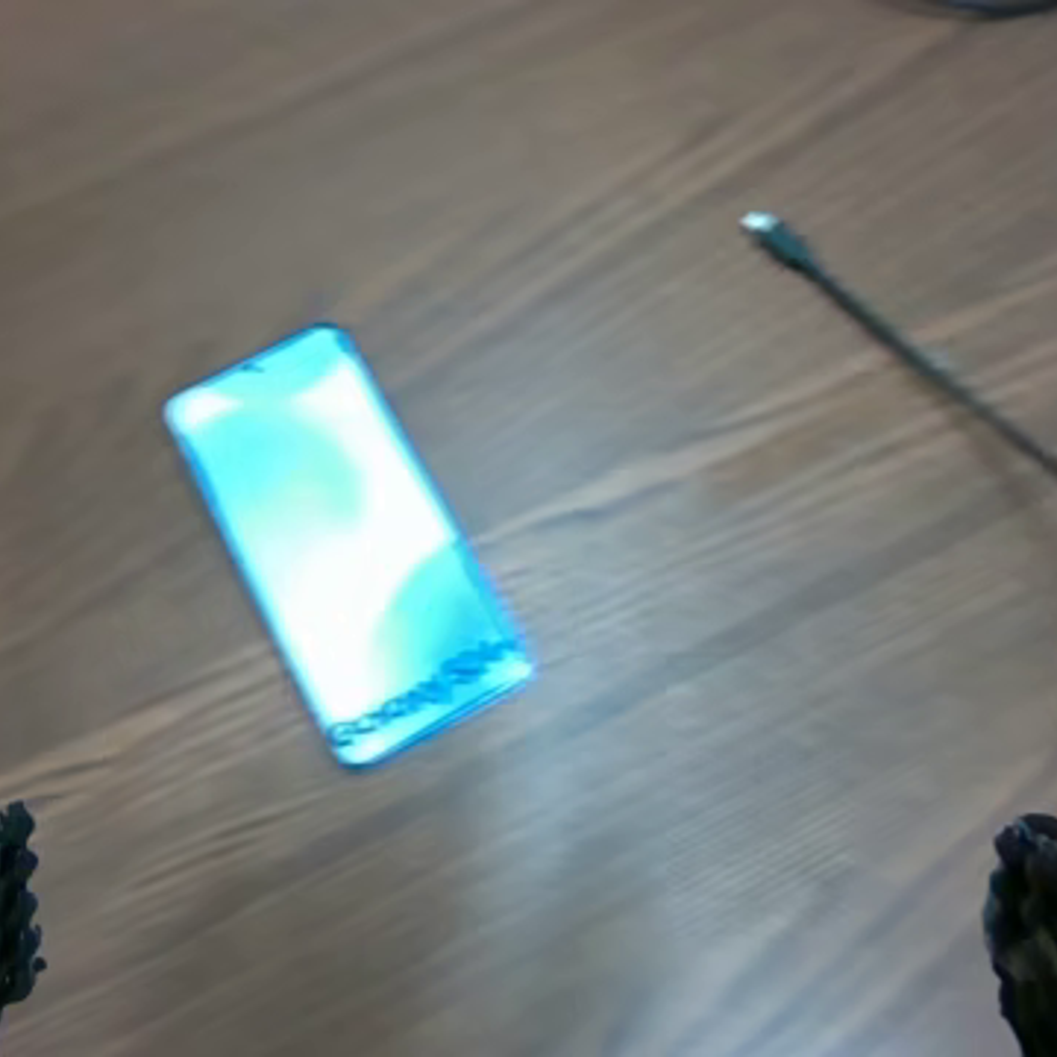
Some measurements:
**narrower than 1.4in, the phone?**
no

**Compute the real length of the phone. I need it in inches.**
6.2in

